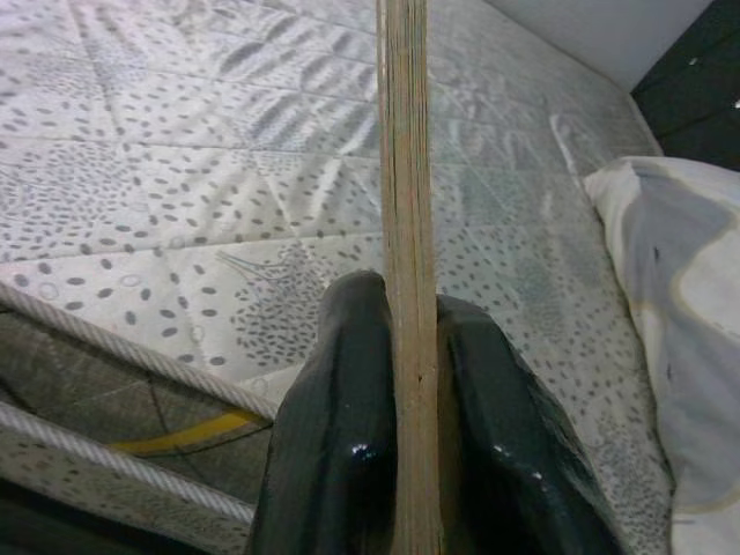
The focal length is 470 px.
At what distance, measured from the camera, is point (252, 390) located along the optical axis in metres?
0.267

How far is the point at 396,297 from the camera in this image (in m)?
0.077

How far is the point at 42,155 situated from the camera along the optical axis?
302 millimetres

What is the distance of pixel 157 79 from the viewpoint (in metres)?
0.408

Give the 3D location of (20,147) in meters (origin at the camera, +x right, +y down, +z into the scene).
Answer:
(-0.227, -0.081, 0.299)

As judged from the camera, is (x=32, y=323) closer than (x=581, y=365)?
Yes

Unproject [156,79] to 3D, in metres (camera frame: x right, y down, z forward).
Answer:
(-0.191, -0.170, 0.408)

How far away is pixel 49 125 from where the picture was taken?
32.2 cm

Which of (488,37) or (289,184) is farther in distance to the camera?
(488,37)

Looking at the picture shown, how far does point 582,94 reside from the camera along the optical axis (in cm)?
111.0

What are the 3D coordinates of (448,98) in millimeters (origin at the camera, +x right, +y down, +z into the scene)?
(106, -259, 693)

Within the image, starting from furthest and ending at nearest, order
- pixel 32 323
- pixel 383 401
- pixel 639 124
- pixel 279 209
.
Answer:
pixel 639 124, pixel 279 209, pixel 32 323, pixel 383 401

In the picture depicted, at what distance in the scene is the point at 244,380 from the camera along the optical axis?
0.268m

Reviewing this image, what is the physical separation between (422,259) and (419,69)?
37 mm

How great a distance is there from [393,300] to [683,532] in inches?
14.90

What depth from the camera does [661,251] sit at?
0.504 meters

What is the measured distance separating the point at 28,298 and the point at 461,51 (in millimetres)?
847

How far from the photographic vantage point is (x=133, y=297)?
0.268 metres

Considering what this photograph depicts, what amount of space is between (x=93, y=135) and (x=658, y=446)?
52.3 centimetres

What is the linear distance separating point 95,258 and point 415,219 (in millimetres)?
256

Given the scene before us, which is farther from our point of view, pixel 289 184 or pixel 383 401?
pixel 289 184

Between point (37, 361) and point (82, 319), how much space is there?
3.0cm

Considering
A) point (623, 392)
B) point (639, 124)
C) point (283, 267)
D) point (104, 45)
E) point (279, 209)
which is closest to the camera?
point (283, 267)
